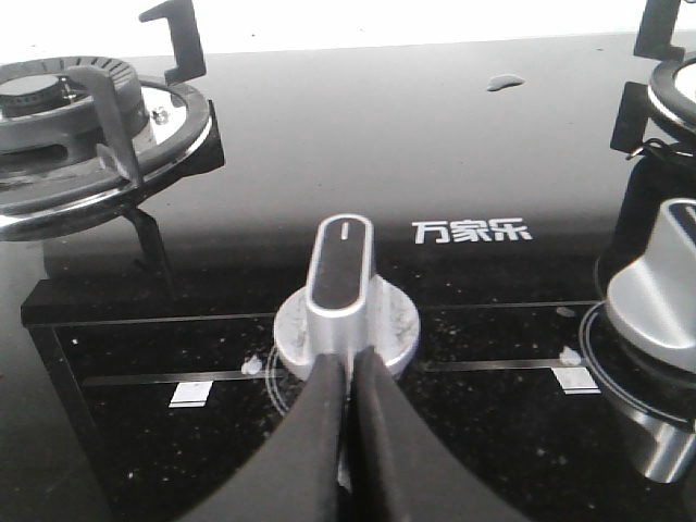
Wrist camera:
Is there a bare burner in view? Answer: Yes.
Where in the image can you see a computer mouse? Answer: Computer mouse not found.
